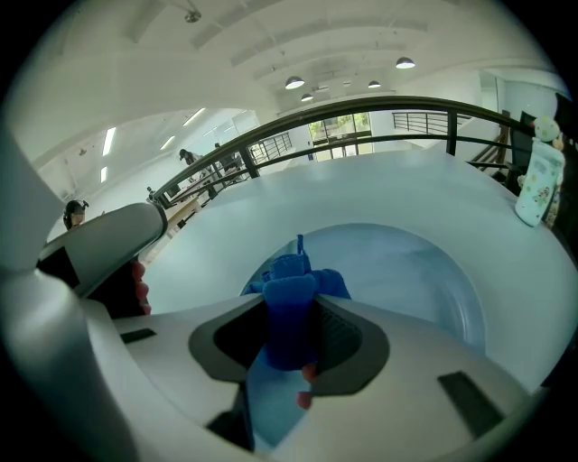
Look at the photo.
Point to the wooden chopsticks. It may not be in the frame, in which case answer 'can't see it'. can't see it
Please report the distance between the lens and the surface at x=288, y=222. Give it in centimeters. Tell me briefly. Roughly 30.3 cm from the viewpoint.
Where in the image do you see a plate, and how far from the camera (in centimeters)? It may not be in the frame, in which case answer 'can't see it'. x=406, y=271, 12.8 cm
